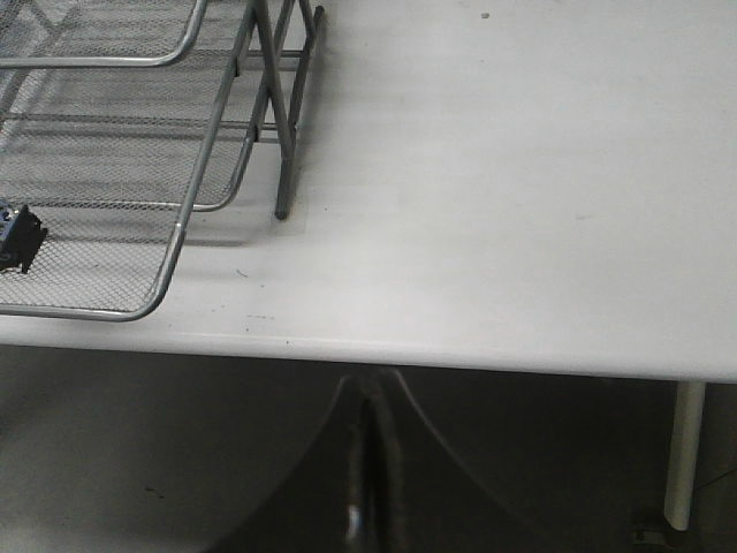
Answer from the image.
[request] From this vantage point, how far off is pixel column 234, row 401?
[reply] Around 112.2 centimetres.
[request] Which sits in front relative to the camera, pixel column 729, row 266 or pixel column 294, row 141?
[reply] Pixel column 729, row 266.
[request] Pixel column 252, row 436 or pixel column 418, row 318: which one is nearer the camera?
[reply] Pixel column 418, row 318.
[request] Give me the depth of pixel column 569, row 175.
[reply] Around 47.1 centimetres.
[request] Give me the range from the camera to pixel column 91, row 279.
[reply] Around 44.6 centimetres.
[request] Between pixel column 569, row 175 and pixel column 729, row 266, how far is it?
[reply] Around 13.4 centimetres.
